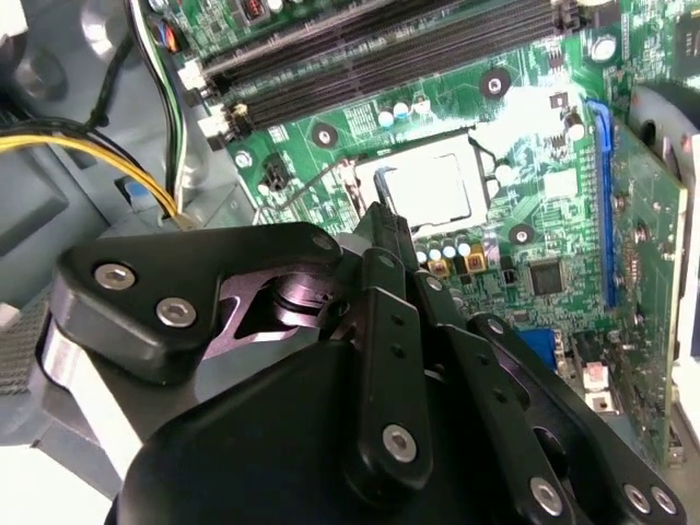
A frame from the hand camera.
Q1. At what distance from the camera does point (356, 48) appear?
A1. Roughly 17.1 centimetres from the viewpoint.

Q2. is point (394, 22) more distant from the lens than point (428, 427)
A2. Yep.

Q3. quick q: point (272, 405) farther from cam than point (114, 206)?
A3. Nope.

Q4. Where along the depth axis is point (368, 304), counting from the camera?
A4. Roughly 9.5 centimetres from the viewpoint.

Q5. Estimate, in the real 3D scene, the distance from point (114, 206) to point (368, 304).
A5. Roughly 22.2 centimetres.

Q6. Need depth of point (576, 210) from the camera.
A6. Its depth is about 19.8 centimetres.

